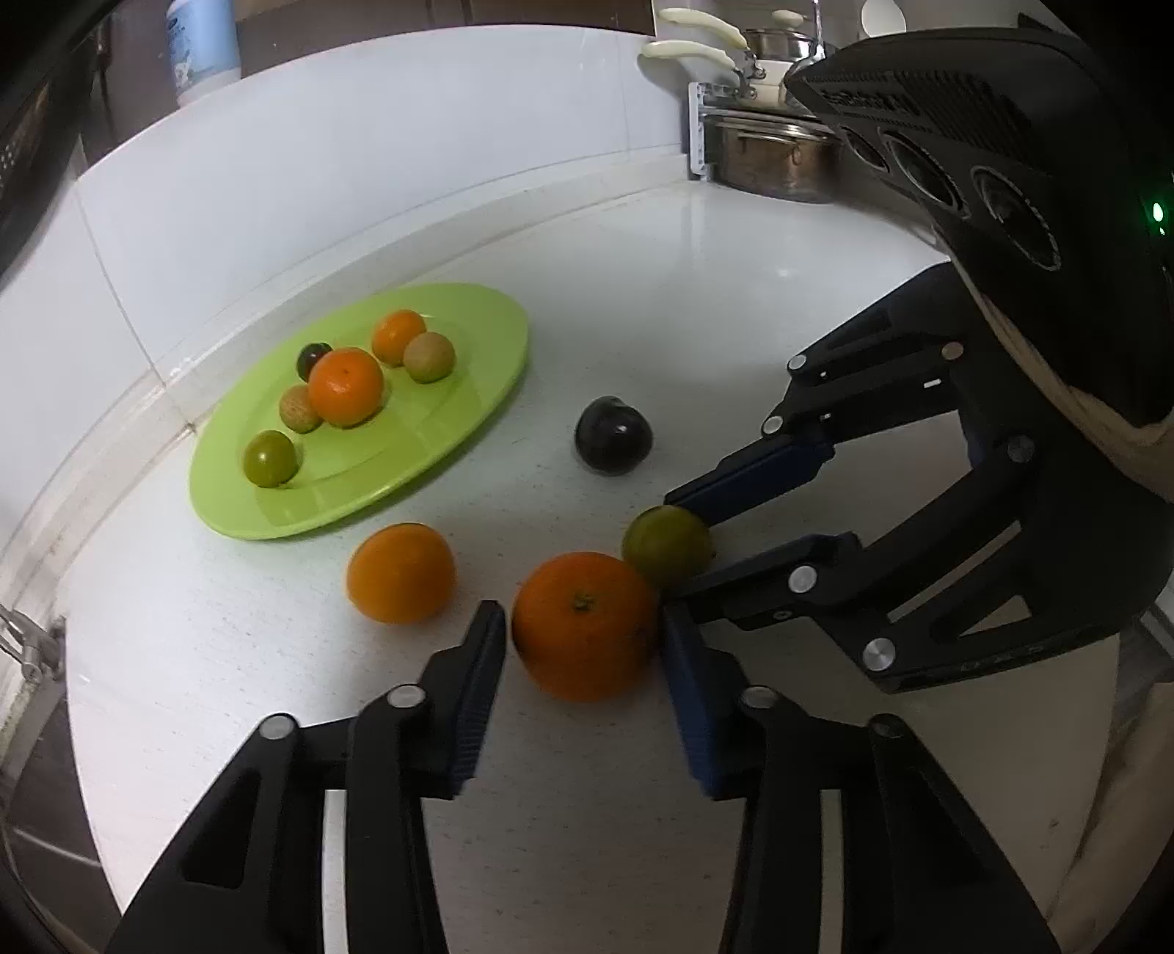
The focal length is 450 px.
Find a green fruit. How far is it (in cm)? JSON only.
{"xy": [271, 455], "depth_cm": 17.6}
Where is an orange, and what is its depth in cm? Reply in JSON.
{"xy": [585, 610], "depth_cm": 10.5}
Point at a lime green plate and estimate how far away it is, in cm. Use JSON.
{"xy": [352, 468], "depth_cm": 18.3}
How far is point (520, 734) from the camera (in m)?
0.116
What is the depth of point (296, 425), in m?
0.203
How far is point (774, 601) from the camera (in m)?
0.099
